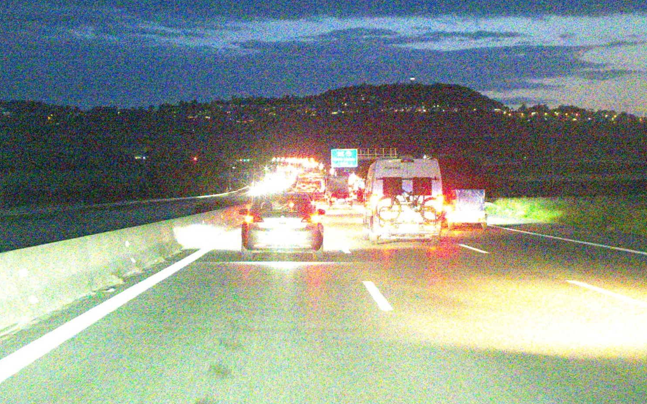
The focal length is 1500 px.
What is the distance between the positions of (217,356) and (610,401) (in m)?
4.02

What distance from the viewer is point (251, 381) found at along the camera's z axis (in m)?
11.9

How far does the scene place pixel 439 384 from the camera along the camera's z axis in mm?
11793

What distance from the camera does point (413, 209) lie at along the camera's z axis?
41.1m

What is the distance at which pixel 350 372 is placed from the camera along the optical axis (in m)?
12.4

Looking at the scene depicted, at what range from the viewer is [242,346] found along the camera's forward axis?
14.5 m

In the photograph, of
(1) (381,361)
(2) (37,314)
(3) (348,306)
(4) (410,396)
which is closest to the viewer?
(4) (410,396)

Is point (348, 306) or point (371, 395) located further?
point (348, 306)

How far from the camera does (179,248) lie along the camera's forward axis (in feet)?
113

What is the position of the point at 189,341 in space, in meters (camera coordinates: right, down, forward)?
(-1.32, 1.37, 14.84)

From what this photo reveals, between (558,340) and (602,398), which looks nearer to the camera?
(602,398)

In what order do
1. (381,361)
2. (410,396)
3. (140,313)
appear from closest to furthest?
(410,396) → (381,361) → (140,313)

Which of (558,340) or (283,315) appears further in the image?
(283,315)

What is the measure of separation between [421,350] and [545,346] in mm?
1315

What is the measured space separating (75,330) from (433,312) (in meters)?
4.81

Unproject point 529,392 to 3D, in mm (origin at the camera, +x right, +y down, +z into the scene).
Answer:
(1549, 1424, 11337)

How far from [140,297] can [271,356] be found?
7361 mm

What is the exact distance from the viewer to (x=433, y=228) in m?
40.2

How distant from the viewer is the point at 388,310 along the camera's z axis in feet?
61.8

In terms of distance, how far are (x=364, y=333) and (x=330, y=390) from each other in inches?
177

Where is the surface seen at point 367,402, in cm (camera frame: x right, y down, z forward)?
(31, 143, 1077)

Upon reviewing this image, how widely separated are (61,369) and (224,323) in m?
4.53

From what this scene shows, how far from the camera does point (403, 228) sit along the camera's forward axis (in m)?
40.1
